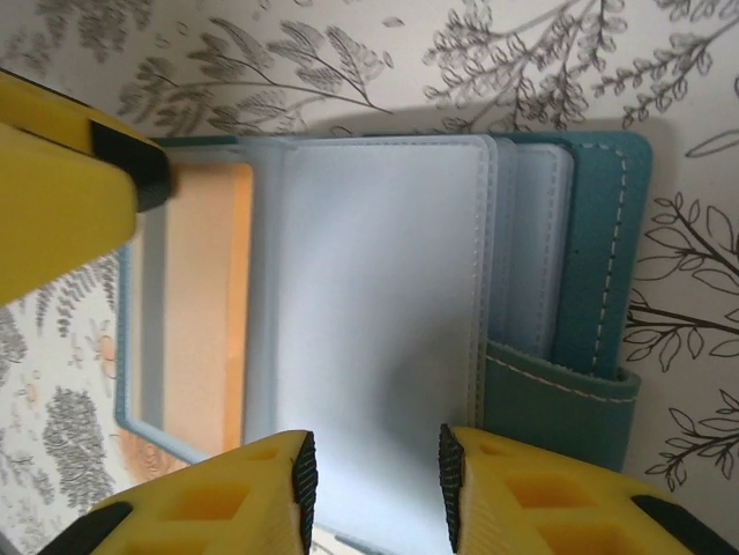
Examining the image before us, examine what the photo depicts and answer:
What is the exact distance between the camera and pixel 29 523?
23.8cm

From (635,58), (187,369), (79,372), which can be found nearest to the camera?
(635,58)

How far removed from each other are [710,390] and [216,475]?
0.278 ft

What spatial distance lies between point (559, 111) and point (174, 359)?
12.5cm

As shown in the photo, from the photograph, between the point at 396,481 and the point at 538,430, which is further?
the point at 396,481

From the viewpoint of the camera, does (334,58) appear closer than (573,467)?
No

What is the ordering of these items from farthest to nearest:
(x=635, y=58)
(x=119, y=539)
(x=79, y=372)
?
(x=79, y=372) → (x=635, y=58) → (x=119, y=539)

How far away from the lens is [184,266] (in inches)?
5.26

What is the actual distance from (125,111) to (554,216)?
5.92 inches

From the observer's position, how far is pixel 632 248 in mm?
78

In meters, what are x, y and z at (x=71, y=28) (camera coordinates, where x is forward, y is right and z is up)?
(0.170, -0.115, 0.095)

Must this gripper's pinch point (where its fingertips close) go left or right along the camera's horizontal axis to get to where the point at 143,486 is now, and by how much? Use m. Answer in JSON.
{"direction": "left", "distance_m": 0.036}

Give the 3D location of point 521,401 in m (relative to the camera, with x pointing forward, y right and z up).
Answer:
(0.083, 0.027, -0.023)

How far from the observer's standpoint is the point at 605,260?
80 millimetres

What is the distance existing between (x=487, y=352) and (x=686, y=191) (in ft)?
0.145

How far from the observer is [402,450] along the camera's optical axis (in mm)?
101

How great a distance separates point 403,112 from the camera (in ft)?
0.337

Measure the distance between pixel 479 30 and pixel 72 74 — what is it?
0.537 ft

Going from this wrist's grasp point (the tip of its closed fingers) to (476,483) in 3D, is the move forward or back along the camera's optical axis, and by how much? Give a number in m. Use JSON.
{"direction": "back", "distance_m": 0.026}

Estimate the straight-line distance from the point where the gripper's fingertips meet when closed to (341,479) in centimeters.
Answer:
2.5

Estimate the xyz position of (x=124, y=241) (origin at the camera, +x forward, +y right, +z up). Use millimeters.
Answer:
(94, -52, 8)

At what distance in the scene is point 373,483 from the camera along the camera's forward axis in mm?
106

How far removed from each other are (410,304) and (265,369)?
51 millimetres

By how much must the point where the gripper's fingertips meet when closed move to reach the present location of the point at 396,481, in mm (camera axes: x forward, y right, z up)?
(9, 4, -11)

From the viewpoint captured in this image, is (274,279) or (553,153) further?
(274,279)

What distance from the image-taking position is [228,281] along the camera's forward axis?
124mm

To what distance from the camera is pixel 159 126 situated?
0.149 m
